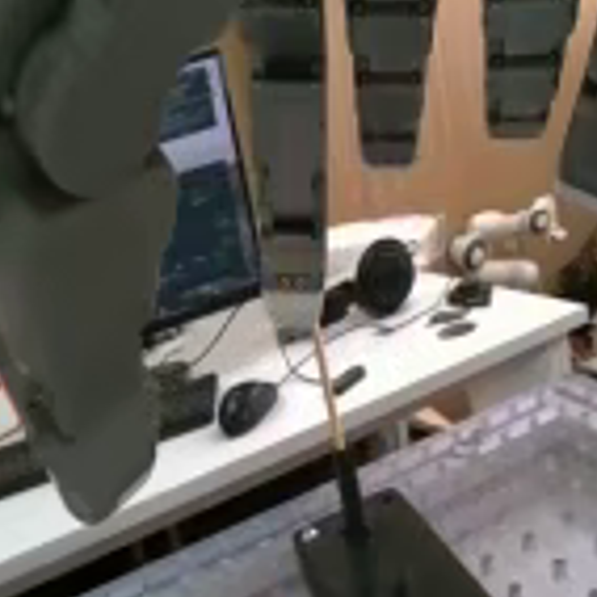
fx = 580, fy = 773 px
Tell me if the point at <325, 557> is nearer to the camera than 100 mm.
No
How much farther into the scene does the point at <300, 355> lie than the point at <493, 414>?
By about 551 mm.
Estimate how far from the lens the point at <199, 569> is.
358 mm, roughly.
